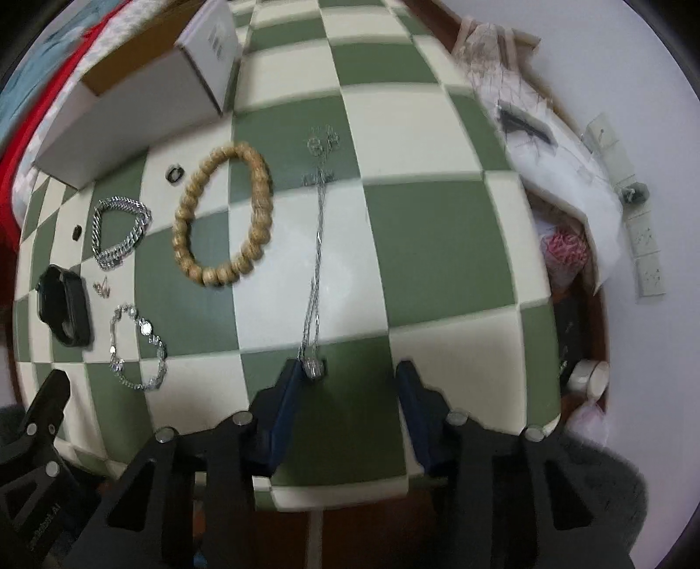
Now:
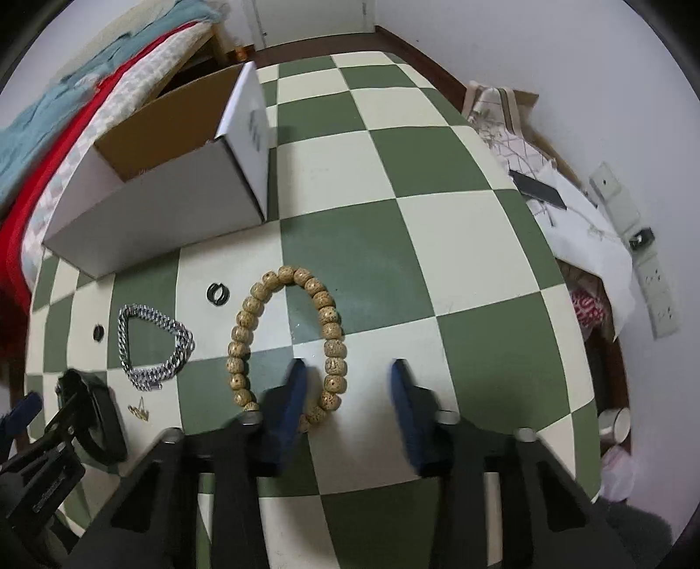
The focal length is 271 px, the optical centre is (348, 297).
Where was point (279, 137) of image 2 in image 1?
[245, 50]
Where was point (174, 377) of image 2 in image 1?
[133, 252]
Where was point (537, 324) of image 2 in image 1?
[478, 200]
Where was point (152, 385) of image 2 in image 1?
[115, 263]
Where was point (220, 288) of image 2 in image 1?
[177, 170]
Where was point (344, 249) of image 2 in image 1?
[284, 127]
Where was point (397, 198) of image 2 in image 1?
[341, 88]
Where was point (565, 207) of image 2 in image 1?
[555, 143]
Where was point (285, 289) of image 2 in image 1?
[228, 161]
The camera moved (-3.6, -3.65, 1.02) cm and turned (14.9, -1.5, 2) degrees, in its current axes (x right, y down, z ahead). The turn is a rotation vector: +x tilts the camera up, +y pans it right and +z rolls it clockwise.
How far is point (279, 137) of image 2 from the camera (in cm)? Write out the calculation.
Match in image 1: (245, 50)
Lens distortion: too large to triangulate
Depth ≈ 19.2 cm
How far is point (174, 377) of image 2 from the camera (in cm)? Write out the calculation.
Match in image 1: (133, 252)
Lens distortion: too large to triangulate
Depth ≈ 12.9 cm
